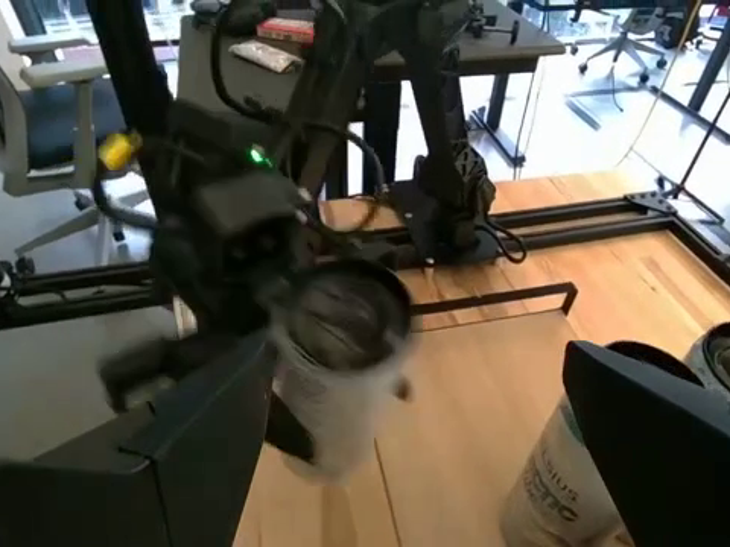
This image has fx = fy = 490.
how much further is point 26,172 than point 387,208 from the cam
68 centimeters, approximately.
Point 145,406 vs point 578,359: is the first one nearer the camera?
yes
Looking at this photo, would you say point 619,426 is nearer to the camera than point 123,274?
yes
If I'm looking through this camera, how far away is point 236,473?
The depth is 9 centimeters.
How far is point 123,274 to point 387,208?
Roughly 40 centimeters.
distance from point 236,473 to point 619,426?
About 7 centimeters, straight-line.
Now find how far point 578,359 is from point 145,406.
About 8 centimeters.
